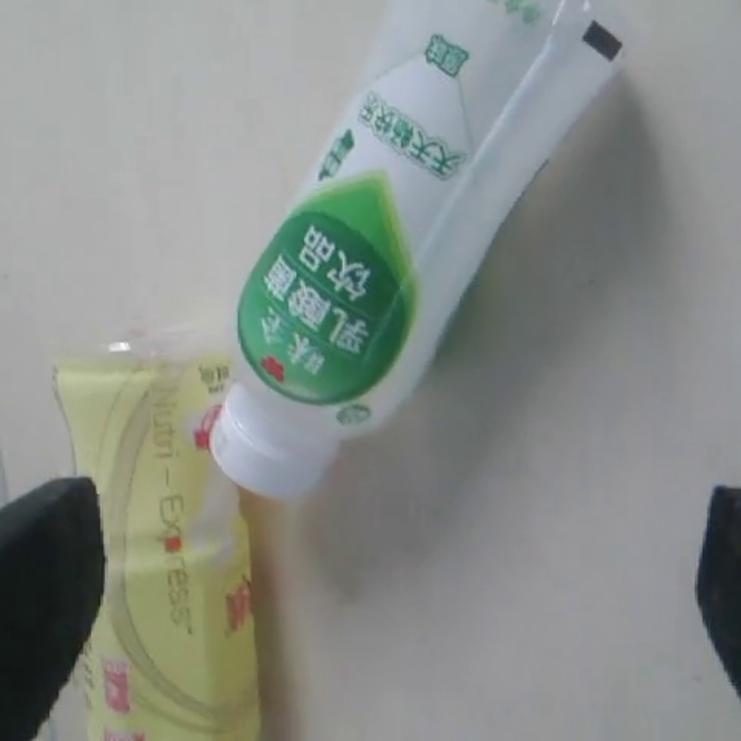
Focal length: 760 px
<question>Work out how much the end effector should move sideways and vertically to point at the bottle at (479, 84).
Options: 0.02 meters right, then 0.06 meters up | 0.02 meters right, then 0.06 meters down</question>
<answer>0.02 meters right, then 0.06 meters up</answer>
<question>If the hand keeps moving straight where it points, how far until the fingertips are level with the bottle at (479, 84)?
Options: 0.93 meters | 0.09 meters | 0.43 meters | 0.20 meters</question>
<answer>0.09 meters</answer>
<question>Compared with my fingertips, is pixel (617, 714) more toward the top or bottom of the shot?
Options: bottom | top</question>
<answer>bottom</answer>
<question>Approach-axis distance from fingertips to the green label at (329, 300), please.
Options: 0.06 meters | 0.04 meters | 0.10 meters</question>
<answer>0.10 meters</answer>
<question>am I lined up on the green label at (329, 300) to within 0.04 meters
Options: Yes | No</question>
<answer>Yes</answer>
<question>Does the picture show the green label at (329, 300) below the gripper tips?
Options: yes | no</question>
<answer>no</answer>
